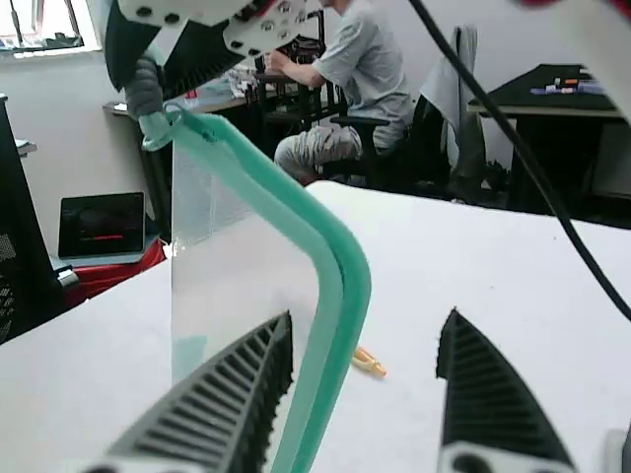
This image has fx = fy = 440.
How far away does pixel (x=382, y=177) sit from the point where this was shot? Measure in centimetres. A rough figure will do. That's 198 centimetres.
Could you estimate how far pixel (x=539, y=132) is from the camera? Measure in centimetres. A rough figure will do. 167 centimetres, roughly.
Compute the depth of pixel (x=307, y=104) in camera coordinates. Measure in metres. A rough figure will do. Approximately 2.27 metres.
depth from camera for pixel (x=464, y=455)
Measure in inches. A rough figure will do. Roughly 3 inches from the viewpoint.
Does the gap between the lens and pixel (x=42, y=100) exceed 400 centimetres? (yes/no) No.
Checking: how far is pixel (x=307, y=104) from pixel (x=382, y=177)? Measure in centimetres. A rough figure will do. It's about 61 centimetres.
